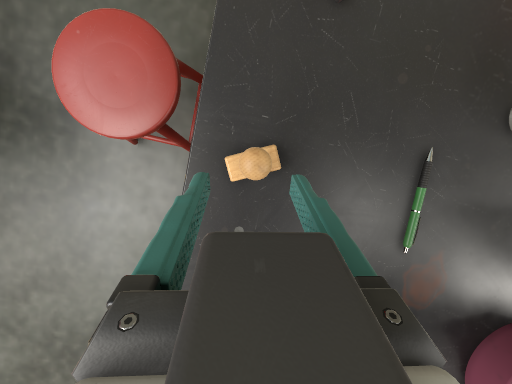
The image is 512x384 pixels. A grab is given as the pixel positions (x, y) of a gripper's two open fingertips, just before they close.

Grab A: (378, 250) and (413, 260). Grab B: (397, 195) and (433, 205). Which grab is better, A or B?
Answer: B

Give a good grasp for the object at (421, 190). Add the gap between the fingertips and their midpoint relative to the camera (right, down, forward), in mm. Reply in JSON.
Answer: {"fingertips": [[404, 199], [426, 203]], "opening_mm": 32, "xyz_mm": [211, 12, 281]}

